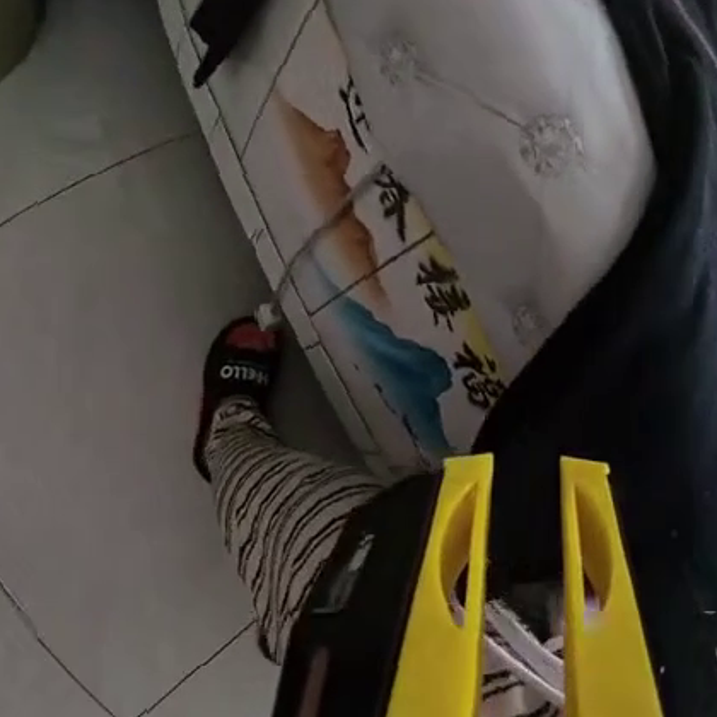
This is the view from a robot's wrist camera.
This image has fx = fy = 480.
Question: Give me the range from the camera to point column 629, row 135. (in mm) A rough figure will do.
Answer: 228

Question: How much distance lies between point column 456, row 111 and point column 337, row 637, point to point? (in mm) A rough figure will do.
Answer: 247

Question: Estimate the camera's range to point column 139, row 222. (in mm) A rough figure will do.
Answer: 851

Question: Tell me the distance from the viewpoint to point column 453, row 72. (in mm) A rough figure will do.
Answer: 233

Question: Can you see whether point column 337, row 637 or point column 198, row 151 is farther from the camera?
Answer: point column 198, row 151

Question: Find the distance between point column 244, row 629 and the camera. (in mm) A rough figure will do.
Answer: 784

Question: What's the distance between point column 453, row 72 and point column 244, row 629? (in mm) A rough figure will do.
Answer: 864

